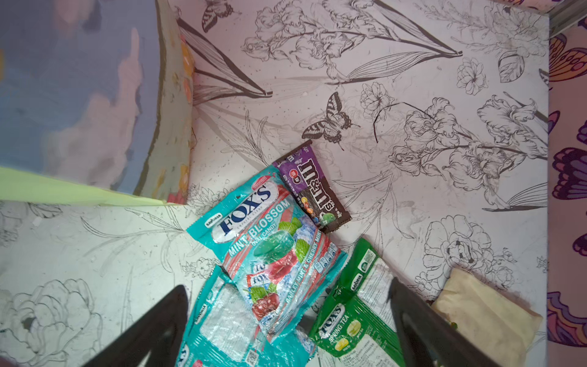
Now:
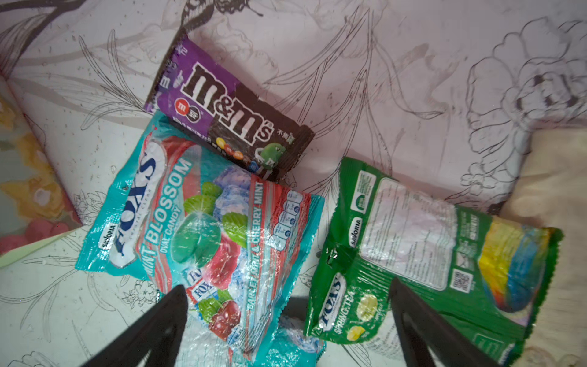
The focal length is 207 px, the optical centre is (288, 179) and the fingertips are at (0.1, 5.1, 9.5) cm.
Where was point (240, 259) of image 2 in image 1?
[293, 268]
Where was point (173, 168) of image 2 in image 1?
[280, 202]
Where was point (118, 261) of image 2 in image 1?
[217, 238]
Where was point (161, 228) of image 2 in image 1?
[260, 230]
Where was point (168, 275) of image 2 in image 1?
[241, 261]
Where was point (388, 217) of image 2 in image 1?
[377, 279]
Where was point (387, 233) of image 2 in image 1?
[375, 288]
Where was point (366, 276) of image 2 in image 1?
[358, 308]
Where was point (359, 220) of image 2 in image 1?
[360, 276]
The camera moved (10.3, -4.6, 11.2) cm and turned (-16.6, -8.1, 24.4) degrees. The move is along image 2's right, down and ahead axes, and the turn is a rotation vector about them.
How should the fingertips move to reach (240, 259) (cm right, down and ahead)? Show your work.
Match in image 1: (293, 268)
Lens distortion: small
Corrected for the turn = (293, 268) rotated by (16.6, 8.1, -24.4) degrees = (343, 191)
Parallax in x = 343 - 240 = 103 px
Pixels from centre = 343 - 288 = 55 px
Depth = (focal length * move right - pixels from centre * move ahead) / parallax = (207 * 10.3 - 55 * 11.2) / 103 = (2132.1 - 616) / 103 = 1516.1 / 103 = 14.7 cm
Right of the camera ≈ -3.4 cm
Down from the camera ≈ 5.3 cm
From the fingertips = (right, down, depth) - fingertips = (-3.4, 5.3, 14.7) - (0.1, 5.1, 9.5) = (-3.5, 0.2, 5.2) cm
Is that point where the fingertips would close? no
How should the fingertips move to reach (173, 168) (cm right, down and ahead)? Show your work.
Match in image 1: (280, 202)
Lens distortion: small
Corrected for the turn = (280, 202) rotated by (16.6, 8.1, -24.4) degrees = (306, 138)
Parallax in x = 306 - 173 = 133 px
Pixels from centre = 306 - 288 = 18 px
Depth = (focal length * move right - pixels from centre * move ahead) / parallax = (207 * 10.3 - 18 * 11.2) / 133 = (2132.1 - 201.6) / 133 = 1930.5 / 133 = 14.5 cm
Right of the camera = (x - centre x) * depth / focal length = (173 - 288) * 14.5 / 207 = -8.1 cm
Down from the camera = (y - centre y) * depth / focal length = (168 - 179) * 14.5 / 207 = -0.8 cm
From the fingertips = (right, down, depth) - fingertips = (-8.1, -0.8, 14.5) - (0.1, 5.1, 9.5) = (-8.2, -5.9, 5.0) cm
Is that point where the fingertips would close? no
